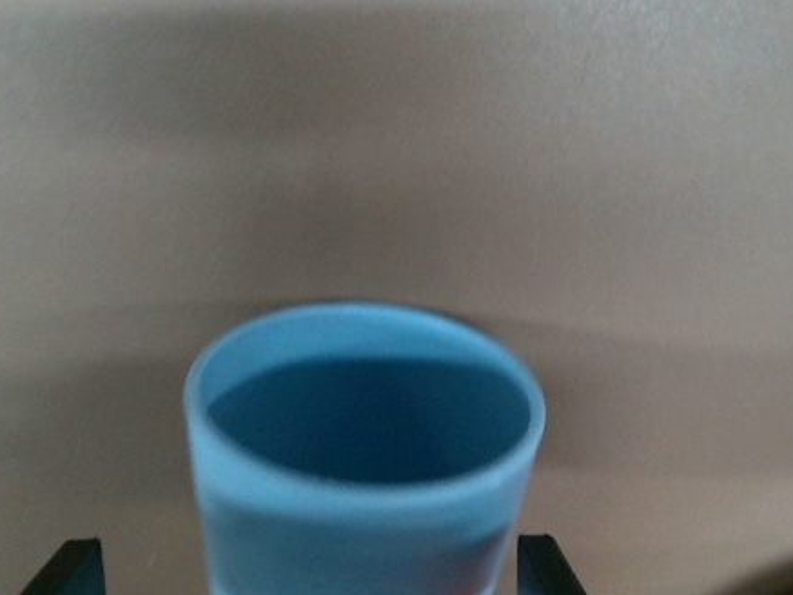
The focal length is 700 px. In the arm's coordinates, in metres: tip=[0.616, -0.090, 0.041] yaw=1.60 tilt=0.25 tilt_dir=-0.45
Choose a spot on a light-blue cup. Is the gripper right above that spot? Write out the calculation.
Light-blue cup: pixel (363, 434)
Where the gripper would land: (312, 548)
Error right in the picture ~ 0.008 m
Error up in the picture ~ 0.010 m
Picture right, in the arm's axes = (cos(yaw), sin(yaw)) = (cos(1.60), sin(1.60)) = (-0.029, 1.000)
Picture up, in the arm's axes = (-sin(yaw), cos(yaw)) = (-1.000, -0.029)
Move = error right * picture right + error up * picture up = 0.008 * (-0.029, 1.000) + 0.010 * (-1.000, -0.029) = (-0.010, 0.008) m
New position = tip + move = (0.616, -0.090) + (-0.010, 0.008) = (0.606, -0.082) m
Length of the move = sqrt((-0.010)**2 + 0.008**2) = 0.013 m
Lined up (within 0.02 m)? 0.013 < 0.02, so yes
